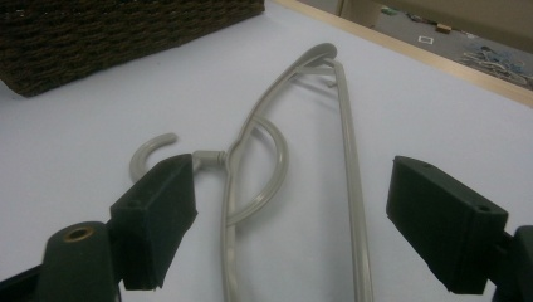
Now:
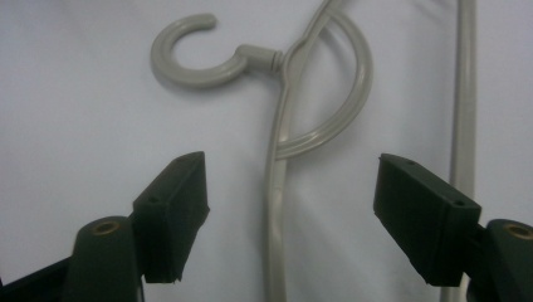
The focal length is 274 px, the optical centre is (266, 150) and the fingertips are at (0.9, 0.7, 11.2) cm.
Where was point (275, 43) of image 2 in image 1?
[219, 146]
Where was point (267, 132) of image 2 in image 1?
[220, 209]
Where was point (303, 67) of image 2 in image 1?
[241, 158]
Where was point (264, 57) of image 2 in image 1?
[212, 156]
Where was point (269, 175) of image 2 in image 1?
[223, 239]
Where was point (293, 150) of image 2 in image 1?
[241, 215]
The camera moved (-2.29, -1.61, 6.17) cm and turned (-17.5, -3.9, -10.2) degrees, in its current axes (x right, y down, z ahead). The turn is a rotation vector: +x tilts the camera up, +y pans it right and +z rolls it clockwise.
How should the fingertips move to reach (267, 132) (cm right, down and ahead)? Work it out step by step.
Match in image 1: (220, 209)
Lens distortion: small
Without the rotation = (220, 209) rotated by (17.5, 3.9, 10.2) degrees = (237, 117)
Disparity in x = 237 - 267 = -30 px
Pixels from centre = 237 - 266 = -29 px
Depth = (focal length * move right - pixels from centre * move ahead) / disparity = (274 * (-2.29) - (-29) * 6.17) / (-30) = (-627.46 - (-178.93)) / (-30) = -448.53 / (-30) = 15.0 cm
Right of the camera = (x - centre x) * depth / focal length = (267 - 266) * 15.0 / 274 = 0.1 cm
Down from the camera = (y - centre y) * depth / focal length = (132 - 150) * 15.0 / 274 = -1.0 cm
From the fingertips = (right, down, depth) - fingertips = (0.1, -1.0, 15.0) - (0.9, 0.7, 11.2) = (-0.8, -1.7, 3.8) cm
Would the fingertips close on that exact spot? no
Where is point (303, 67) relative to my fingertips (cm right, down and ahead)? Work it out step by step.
Match in image 1: (241, 158)
Lens distortion: small
Without the rotation = (241, 158) rotated by (17.5, 3.9, 10.2) degrees = (266, 70)
Disparity in x = 266 - 303 = -37 px
Pixels from centre = 266 - 266 = 0 px
Depth = (focal length * move right - pixels from centre * move ahead) / disparity = (274 * (-2.29) - 0 * 6.17) / (-37) = (-627.46 - 0) / (-37) = -627.46 / (-37) = 17.0 cm
Right of the camera = (x - centre x) * depth / focal length = (303 - 266) * 17.0 / 274 = 2.3 cm
Down from the camera = (y - centre y) * depth / focal length = (67 - 150) * 17.0 / 274 = -5.1 cm
From the fingertips = (right, down, depth) - fingertips = (2.3, -5.1, 17.0) - (0.9, 0.7, 11.2) = (1.4, -5.8, 5.8) cm
Would the fingertips close on that exact spot? no
